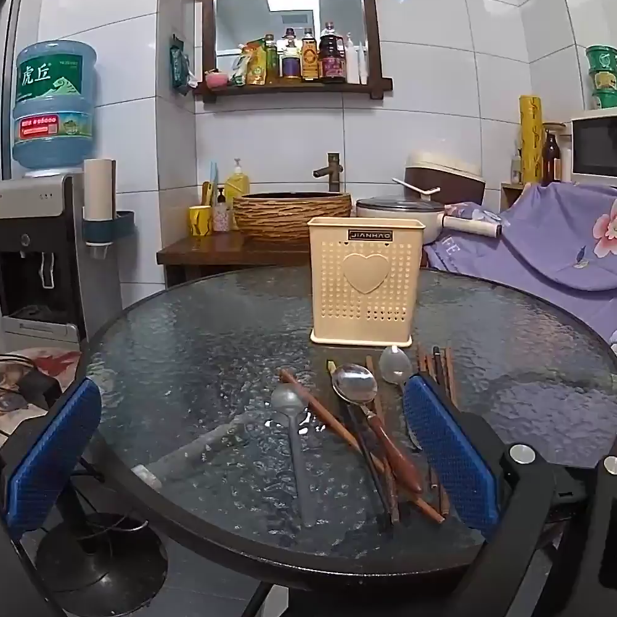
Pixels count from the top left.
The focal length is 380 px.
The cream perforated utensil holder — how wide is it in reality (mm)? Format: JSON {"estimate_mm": 132}
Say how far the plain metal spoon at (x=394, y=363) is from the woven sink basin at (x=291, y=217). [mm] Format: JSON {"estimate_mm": 729}
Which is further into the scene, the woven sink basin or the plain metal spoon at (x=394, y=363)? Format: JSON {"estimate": "woven sink basin"}
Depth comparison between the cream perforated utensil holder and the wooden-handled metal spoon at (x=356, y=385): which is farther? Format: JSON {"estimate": "cream perforated utensil holder"}
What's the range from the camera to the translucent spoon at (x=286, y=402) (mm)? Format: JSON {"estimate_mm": 342}
